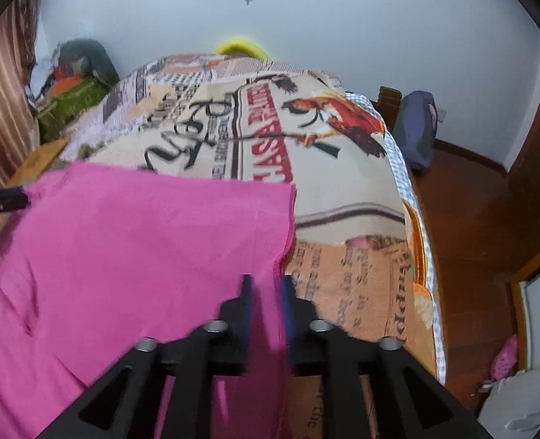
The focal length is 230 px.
### If I'm looking through this camera, how far away is the spot at (283,79)? No need to be exact.
34 cm

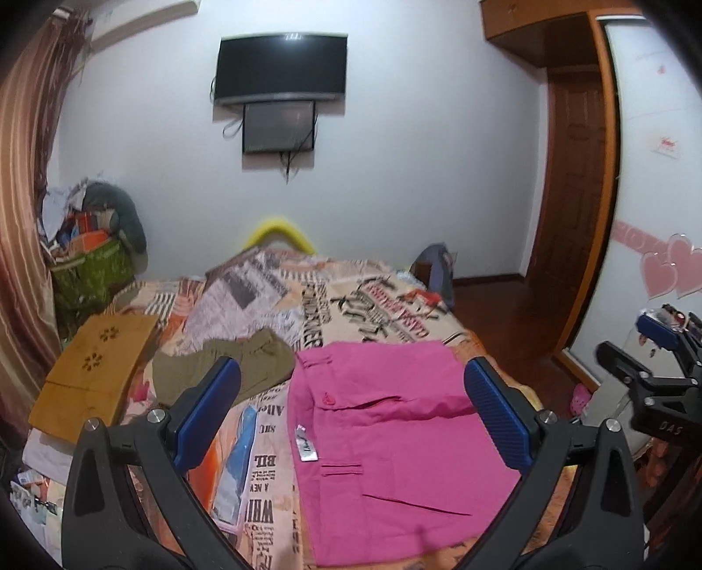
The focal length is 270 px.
### If I'm looking through this camera, how far away is the spot at (249,416)? No need to be exact.
36 cm

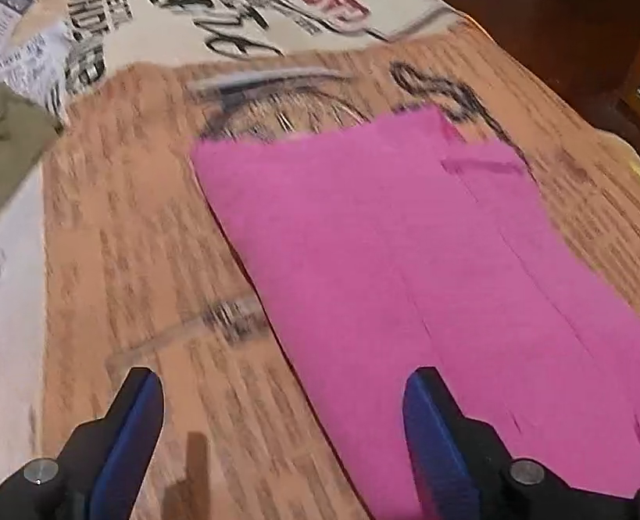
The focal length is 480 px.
### If I'm looking through this camera, how far away is the spot at (352,403)? No need to be exact.
16 cm

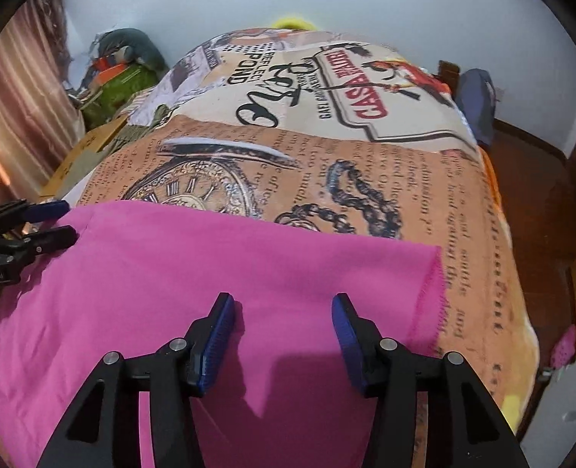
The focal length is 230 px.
### If I'm looking through this camera, how far away is the spot at (243,439)? No need to be exact.
8 cm

